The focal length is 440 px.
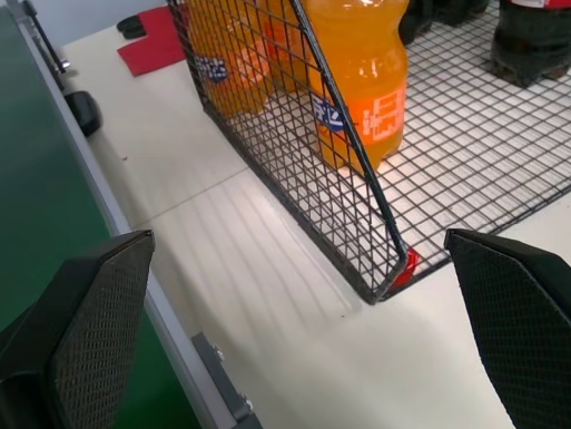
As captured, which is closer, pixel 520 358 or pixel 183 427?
pixel 520 358

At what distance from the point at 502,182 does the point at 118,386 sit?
274 millimetres

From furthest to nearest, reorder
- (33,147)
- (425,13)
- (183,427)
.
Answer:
(425,13) → (33,147) → (183,427)

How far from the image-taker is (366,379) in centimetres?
21.8

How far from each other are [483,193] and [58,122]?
0.952ft

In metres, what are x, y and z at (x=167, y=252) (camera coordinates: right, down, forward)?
(-0.080, 0.026, 0.294)

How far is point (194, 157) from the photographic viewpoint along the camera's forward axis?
355mm

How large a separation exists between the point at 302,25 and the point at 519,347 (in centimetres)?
12.9

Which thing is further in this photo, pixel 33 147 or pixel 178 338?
pixel 33 147

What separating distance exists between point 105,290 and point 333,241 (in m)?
0.211

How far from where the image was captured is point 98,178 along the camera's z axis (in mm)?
249

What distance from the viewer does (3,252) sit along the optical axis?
21.3 centimetres

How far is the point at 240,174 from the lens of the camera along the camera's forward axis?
33.4cm

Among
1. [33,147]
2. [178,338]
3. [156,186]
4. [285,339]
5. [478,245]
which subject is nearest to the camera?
[478,245]

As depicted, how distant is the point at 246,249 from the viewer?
0.286 metres

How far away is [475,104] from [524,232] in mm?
129

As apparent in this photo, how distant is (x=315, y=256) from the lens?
273 millimetres

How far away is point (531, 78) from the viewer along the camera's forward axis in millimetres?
342

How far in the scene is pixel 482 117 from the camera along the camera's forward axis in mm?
333

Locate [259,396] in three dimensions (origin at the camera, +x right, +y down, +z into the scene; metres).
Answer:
(-0.013, 0.091, 0.221)

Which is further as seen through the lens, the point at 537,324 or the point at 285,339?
the point at 285,339

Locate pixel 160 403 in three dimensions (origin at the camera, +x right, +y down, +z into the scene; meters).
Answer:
(-0.043, 0.066, 0.151)

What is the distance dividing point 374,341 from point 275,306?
0.058 m
